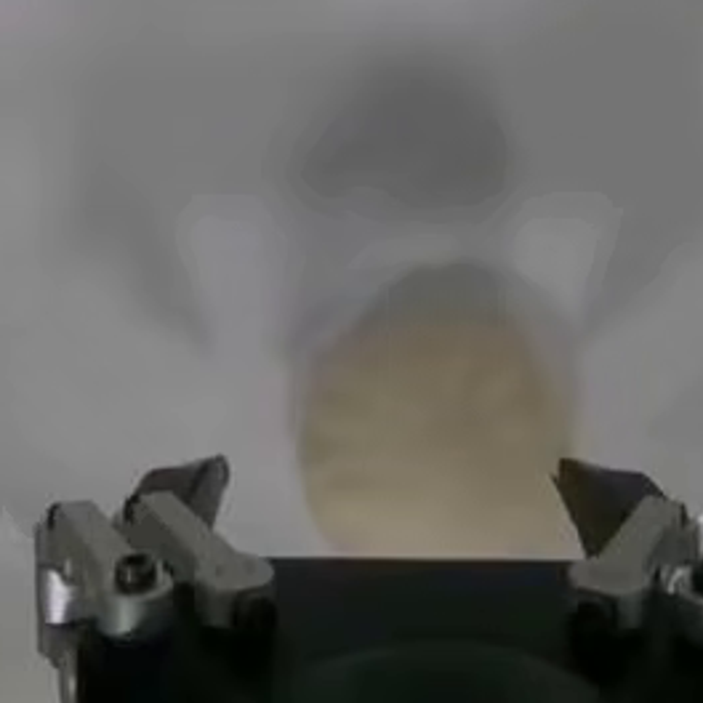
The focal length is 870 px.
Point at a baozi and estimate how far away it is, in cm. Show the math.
Location: (430, 416)
Edge pixels: (299, 416), (565, 416)
Size in the image = 565 - 299 = 266 px
Real size ≈ 8.3 cm
Depth = focal length * real size / size in the image = 870 * 8.3 / 266 = 27.1 cm
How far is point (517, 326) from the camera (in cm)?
27.3
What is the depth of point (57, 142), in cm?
25.9
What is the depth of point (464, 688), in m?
0.126
